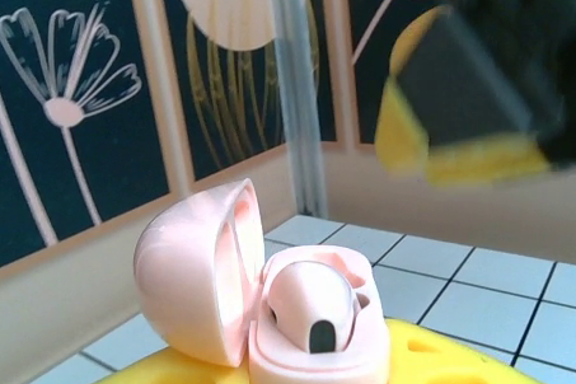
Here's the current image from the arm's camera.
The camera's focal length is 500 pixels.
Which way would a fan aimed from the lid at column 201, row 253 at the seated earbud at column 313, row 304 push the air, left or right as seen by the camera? right
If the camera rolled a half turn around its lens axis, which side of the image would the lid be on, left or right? right
